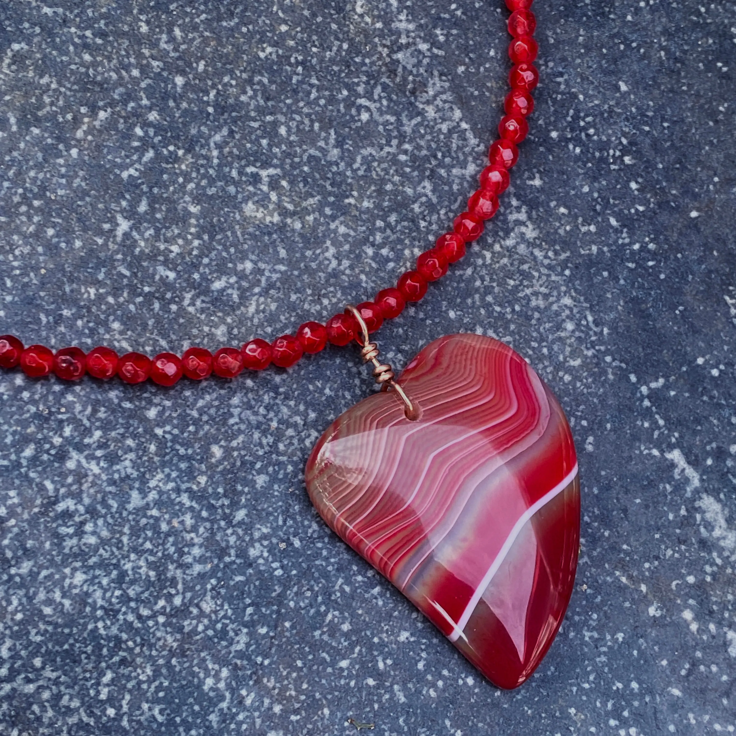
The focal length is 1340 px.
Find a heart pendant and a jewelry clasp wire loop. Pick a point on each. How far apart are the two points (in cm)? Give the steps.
Heart pendant: pixel (461, 500), depth ≈ 17.7 cm
Jewelry clasp wire loop: pixel (382, 367), depth ≈ 18.4 cm
Difference across the image ≈ 2.0 cm
Depth difference = 18.4 − 17.7 = 0.7 cm
Distance = √(difference across the image² + depth difference²) = √(2.0² + 0.7²) = 2.1 cm
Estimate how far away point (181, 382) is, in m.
0.19
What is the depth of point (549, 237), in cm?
20.0
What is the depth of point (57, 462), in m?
0.18
